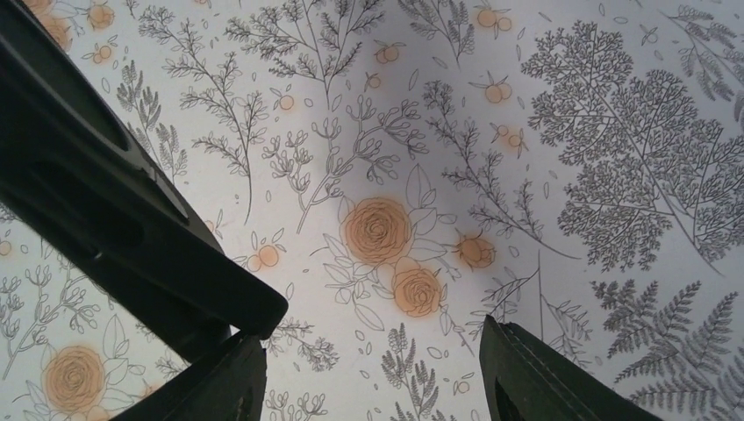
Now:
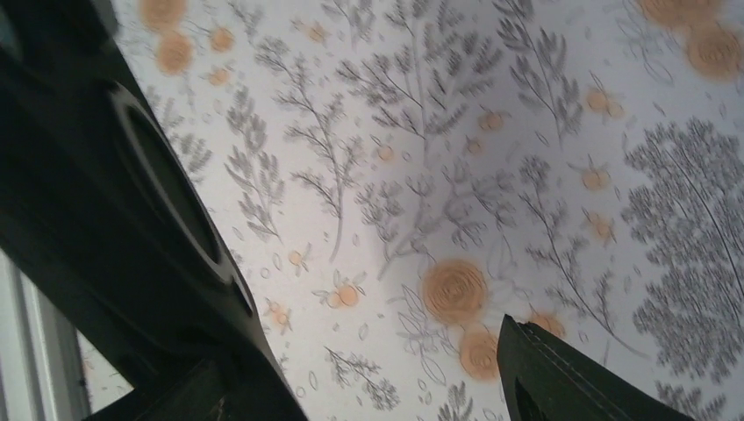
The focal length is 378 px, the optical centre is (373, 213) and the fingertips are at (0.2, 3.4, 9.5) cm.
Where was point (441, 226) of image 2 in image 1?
[354, 166]
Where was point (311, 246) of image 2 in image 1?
[222, 211]
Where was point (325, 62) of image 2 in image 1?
[213, 23]
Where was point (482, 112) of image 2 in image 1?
[377, 47]
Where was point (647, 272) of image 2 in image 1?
[562, 174]
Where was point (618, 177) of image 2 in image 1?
[519, 87]
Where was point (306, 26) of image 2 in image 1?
out of view
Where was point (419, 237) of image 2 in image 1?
[333, 181]
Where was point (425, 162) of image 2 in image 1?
[329, 105]
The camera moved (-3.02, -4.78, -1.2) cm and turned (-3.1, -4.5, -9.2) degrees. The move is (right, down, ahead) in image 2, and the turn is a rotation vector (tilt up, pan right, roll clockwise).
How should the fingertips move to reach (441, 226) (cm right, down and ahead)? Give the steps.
Match in image 1: (354, 166)
Lens distortion: small
Without the rotation = (354, 166) rotated by (3.1, 4.5, 9.2) degrees = (393, 145)
Disparity in y = 145 - 226 = -81 px
Pixels from centre = 145 - 213 = -68 px
Depth = (focal length * move down - pixels from centre * move ahead) / disparity = (378 * (-4.78) - (-68) * (-1.2)) / (-81) = (-1806.84 - 81.6) / (-81) = -1888.44 / (-81) = 23.3 cm
Right of the camera = (x - centre x) * depth / focal length = (441 - 373) * 23.3 / 378 = 4.2 cm
Down from the camera = (y - centre y) * depth / focal length = (226 - 213) * 23.3 / 378 = 0.8 cm
Offset = (right, down, depth) - fingertips = (4.2, 0.8, 23.3) - (0.2, 3.4, 9.5) = (4.0, -2.6, 13.8) cm
Between the fingers? no
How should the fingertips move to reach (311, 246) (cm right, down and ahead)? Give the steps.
Match in image 1: (222, 211)
Lens distortion: small
Without the rotation = (222, 211) rotated by (3.1, 4.5, 9.2) degrees = (259, 170)
Disparity in y = 170 - 246 = -76 px
Pixels from centre = 170 - 213 = -43 px
Depth = (focal length * move down - pixels from centre * move ahead) / disparity = (378 * (-4.78) - (-43) * (-1.2)) / (-76) = (-1806.84 - 51.6) / (-76) = -1858.44 / (-76) = 24.5 cm
Right of the camera = (x - centre x) * depth / focal length = (311 - 373) * 24.5 / 378 = -4.0 cm
Down from the camera = (y - centre y) * depth / focal length = (246 - 213) * 24.5 / 378 = 2.1 cm
Offset = (right, down, depth) - fingertips = (-4.0, 2.1, 24.5) - (0.2, 3.4, 9.5) = (-4.2, -1.3, 15.0) cm
Between the fingers? no
